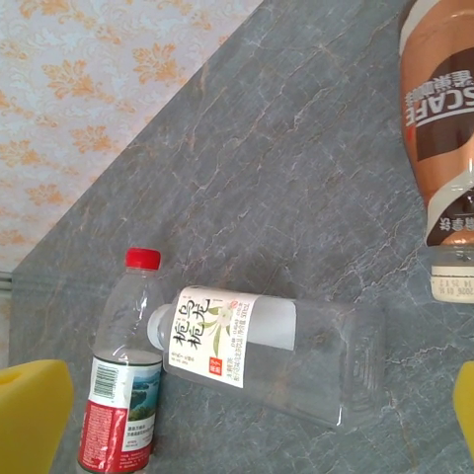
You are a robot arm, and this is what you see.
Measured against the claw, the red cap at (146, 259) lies left.
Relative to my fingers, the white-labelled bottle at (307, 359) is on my right.
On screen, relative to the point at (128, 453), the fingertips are higher.
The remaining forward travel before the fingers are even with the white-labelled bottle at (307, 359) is 9.4 centimetres.
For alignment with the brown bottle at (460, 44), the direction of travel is right.
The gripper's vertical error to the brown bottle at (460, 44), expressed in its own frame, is 7.4 centimetres up.
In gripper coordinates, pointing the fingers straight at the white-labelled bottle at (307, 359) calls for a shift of 2.5 centimetres right and 8.5 centimetres down.
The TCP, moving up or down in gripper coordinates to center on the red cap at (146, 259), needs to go 10.6 centimetres down.
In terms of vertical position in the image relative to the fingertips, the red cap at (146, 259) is further up.
